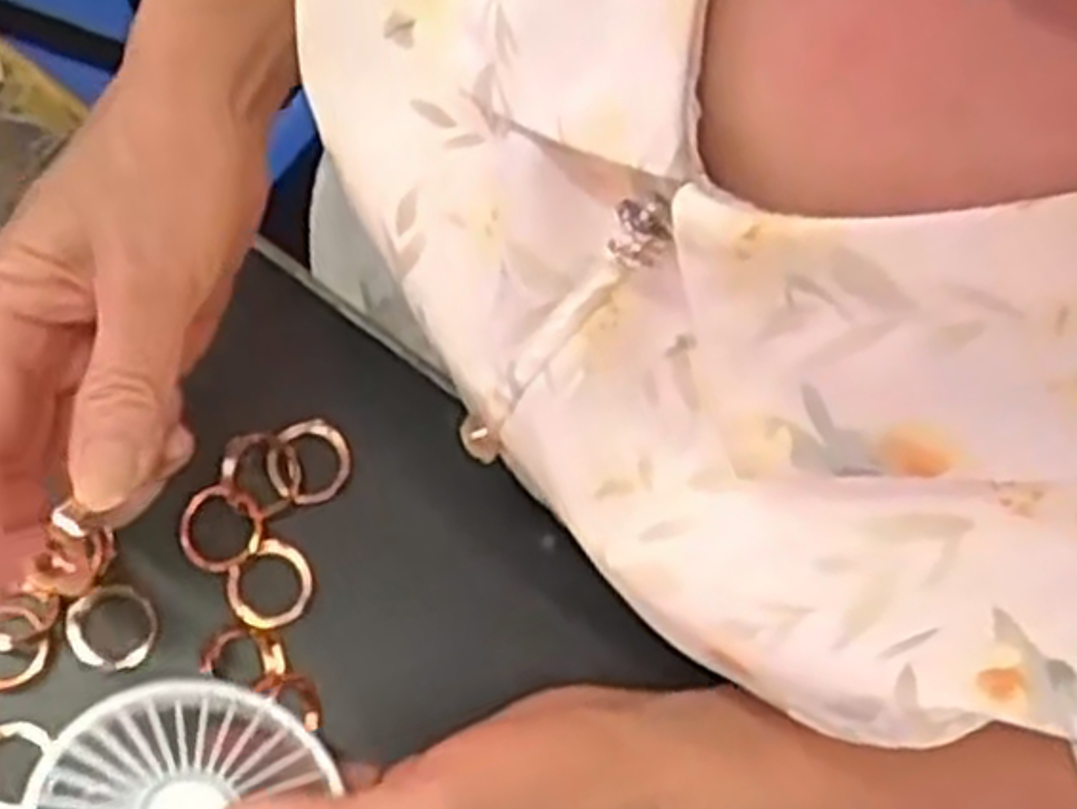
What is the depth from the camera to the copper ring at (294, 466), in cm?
45.2
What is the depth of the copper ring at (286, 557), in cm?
44.2
